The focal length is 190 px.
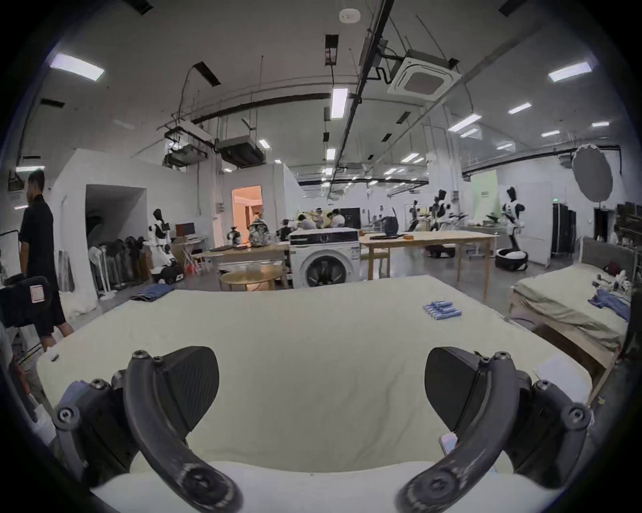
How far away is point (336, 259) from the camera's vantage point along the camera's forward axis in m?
1.629

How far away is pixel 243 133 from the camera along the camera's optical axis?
21.675 ft

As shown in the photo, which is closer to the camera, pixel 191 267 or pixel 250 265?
pixel 250 265

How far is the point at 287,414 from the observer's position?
0.312m

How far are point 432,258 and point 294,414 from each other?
15.328 ft

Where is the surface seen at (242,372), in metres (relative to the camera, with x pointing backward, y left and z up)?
(-0.435, 0.218, -0.323)

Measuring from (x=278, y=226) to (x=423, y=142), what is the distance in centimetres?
666.3

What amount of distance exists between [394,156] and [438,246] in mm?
5679

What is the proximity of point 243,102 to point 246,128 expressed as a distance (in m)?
2.281

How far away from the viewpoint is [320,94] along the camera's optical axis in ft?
10.067

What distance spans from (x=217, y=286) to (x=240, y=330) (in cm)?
279.1

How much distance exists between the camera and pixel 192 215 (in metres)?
5.328

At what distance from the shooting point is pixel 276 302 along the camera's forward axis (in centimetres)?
92.5

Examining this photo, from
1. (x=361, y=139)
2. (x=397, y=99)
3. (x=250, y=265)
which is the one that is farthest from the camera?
(x=361, y=139)

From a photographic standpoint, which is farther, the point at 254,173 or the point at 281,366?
the point at 254,173

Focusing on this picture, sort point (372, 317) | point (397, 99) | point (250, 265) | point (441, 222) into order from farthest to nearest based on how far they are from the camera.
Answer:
point (397, 99) → point (441, 222) → point (250, 265) → point (372, 317)

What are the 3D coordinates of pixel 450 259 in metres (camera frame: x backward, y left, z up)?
(-3.674, -2.951, -0.068)

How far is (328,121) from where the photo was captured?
21.870 feet

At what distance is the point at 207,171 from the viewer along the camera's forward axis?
527.5 centimetres

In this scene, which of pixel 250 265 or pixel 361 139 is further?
pixel 361 139

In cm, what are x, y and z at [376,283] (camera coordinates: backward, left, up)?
(-108.0, -32.6, -15.5)

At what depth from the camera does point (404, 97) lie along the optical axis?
4.626 m

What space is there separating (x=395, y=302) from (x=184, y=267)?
4930 mm
